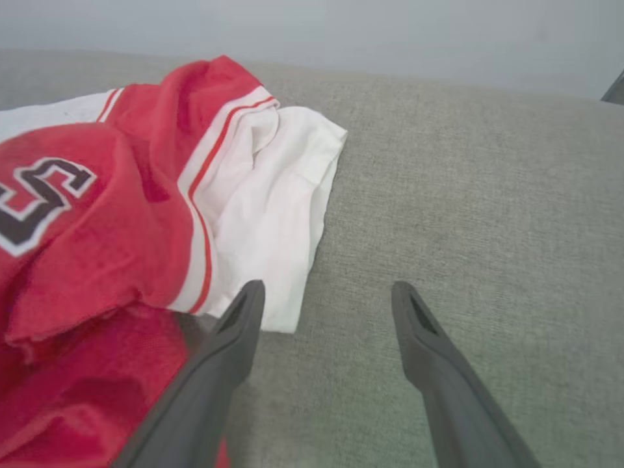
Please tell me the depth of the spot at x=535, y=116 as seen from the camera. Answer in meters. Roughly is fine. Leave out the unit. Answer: 0.21
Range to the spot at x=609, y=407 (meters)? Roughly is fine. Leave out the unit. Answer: 0.12
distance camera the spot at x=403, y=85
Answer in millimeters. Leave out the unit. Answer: 243
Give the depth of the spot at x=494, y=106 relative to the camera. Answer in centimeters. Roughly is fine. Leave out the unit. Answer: 22
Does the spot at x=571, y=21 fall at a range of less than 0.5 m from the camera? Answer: Yes.
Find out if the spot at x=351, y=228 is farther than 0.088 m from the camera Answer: Yes.
